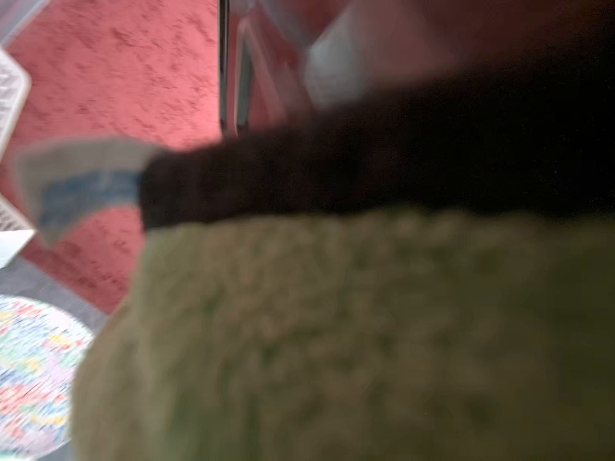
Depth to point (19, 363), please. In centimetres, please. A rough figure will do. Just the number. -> 35
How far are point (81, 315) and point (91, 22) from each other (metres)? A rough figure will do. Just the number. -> 0.57
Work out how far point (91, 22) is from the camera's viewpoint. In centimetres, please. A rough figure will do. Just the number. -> 51
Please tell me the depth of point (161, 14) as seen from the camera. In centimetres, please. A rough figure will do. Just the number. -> 54
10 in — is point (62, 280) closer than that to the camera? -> no
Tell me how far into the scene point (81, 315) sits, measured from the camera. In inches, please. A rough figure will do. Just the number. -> 20
